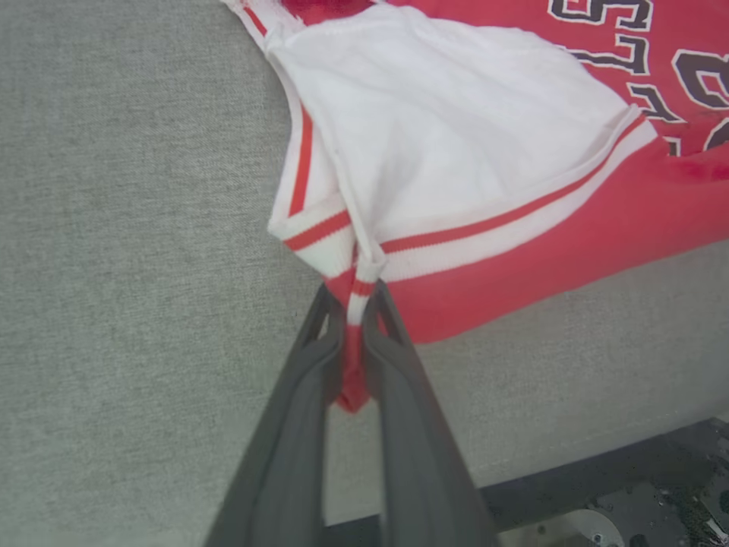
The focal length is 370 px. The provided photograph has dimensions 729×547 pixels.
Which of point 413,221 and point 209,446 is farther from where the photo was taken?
point 209,446

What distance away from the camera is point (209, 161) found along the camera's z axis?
0.16 metres

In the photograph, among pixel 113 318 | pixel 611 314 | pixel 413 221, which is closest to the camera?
pixel 413 221

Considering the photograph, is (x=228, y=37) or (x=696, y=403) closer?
(x=228, y=37)

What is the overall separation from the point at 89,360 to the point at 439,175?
15.4 centimetres

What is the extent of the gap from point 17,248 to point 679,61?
32.8cm

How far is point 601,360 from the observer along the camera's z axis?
0.592ft

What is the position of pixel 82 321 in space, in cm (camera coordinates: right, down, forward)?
(-11.2, 1.9, 14.8)

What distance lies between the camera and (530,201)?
13.8 cm

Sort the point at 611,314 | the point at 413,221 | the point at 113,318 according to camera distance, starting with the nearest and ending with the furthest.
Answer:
the point at 413,221, the point at 113,318, the point at 611,314

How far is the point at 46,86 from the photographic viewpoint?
155 millimetres

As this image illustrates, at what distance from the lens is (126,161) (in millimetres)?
154

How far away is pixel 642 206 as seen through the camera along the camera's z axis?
151mm

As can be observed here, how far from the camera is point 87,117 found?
15.4 centimetres

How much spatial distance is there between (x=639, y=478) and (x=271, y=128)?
0.54 metres

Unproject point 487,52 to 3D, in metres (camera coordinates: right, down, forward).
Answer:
(0.054, -0.097, 0.157)

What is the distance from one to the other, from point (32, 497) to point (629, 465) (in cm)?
54.7

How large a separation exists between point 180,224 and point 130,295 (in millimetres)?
34

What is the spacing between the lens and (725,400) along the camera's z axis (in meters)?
0.20

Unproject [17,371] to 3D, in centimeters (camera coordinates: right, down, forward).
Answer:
(-13.7, 3.9, 14.4)

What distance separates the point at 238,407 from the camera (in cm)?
15.5

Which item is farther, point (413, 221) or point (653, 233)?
point (653, 233)

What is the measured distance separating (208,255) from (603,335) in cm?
18.6
